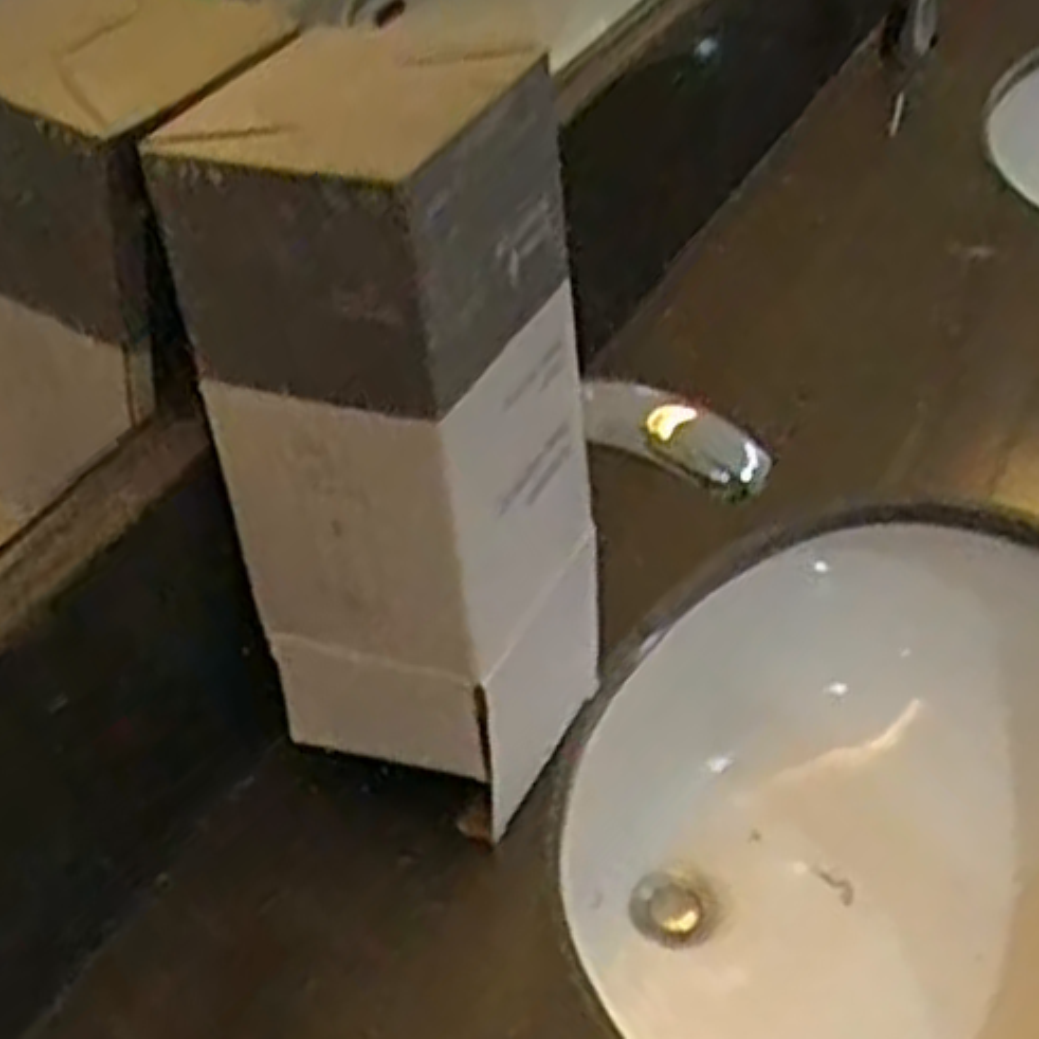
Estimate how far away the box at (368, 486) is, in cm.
66.8
